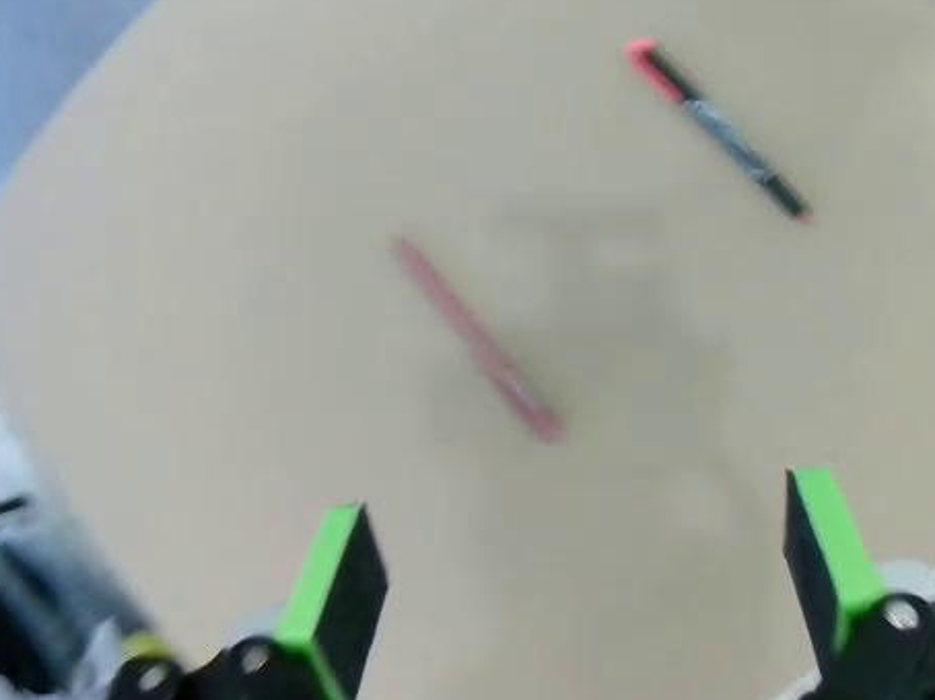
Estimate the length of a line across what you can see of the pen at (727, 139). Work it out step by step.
True size ≈ 13.9 cm
Endpoints: (634, 41), (804, 221)
Size in the image = √((804 − 634)² + (221 − 41)²) = 248 px
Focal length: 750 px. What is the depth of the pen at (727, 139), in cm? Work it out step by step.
Distance = focal length × true size / size in the image = 750 × 13.9 / 248 = 42.0 cm
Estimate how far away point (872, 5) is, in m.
0.404
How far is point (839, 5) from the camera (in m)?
0.405
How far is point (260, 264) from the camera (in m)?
0.426
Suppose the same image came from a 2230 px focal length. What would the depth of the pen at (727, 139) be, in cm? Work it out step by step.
Distance = focal length × true size / size in the image = 2230 × 13.9 / 248 = 125.0 cm
